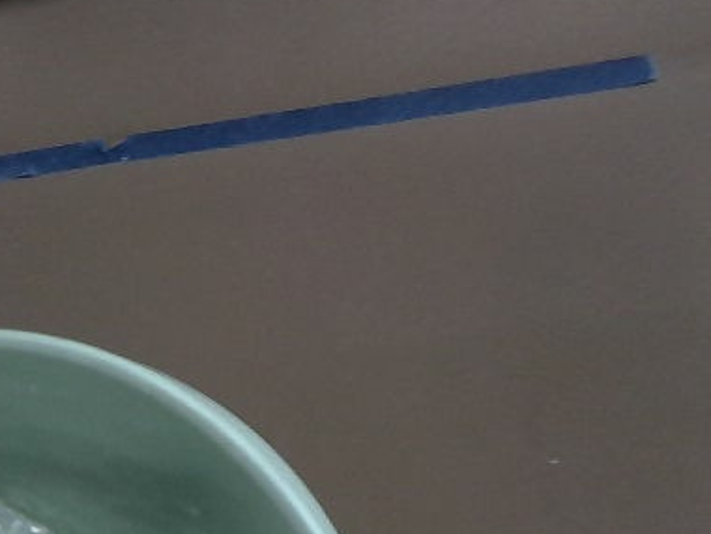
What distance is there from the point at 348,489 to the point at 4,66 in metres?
0.205

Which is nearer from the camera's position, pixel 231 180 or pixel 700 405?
pixel 700 405

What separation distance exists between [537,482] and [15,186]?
8.48 inches

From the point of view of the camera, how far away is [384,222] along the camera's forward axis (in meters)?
0.302

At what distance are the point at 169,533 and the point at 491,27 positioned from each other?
199mm

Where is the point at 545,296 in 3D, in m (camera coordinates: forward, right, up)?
(0.293, 0.063, -0.010)

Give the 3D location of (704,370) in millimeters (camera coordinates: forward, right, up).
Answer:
(285, 112, -33)

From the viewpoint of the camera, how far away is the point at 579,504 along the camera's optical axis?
286 mm

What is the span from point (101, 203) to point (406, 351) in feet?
0.408

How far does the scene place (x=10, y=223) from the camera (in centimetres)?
31.9

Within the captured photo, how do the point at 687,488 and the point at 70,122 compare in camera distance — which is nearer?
the point at 687,488

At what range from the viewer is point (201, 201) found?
12.25 inches

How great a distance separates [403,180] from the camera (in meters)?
0.303

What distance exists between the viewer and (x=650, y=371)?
28.7 cm

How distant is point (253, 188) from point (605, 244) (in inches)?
4.82

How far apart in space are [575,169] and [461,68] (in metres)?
0.053

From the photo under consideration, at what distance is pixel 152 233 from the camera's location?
12.29 inches

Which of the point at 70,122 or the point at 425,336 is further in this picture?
the point at 70,122

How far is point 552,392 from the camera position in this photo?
0.290 m

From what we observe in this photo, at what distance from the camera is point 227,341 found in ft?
1.002

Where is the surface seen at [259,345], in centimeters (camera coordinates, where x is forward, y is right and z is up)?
(30.4, -3.4, -2.8)
